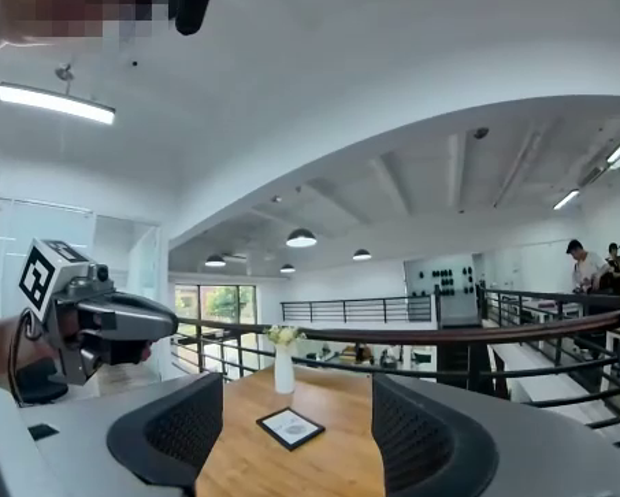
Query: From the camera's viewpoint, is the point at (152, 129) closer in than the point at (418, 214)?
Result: Yes
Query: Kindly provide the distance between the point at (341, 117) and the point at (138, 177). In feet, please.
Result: I get 9.7ft.
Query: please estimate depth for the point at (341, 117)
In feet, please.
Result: The point at (341, 117) sits about 4.5ft away.
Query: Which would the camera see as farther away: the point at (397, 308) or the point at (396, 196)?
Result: The point at (397, 308) lies farther out.
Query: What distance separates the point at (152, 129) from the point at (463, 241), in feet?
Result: That's roughly 24.9ft.
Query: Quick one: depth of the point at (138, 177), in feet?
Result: Approximately 8.1ft.
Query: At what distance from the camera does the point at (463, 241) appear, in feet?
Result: 17.7ft.
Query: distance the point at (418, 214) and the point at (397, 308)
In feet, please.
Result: Approximately 10.3ft.
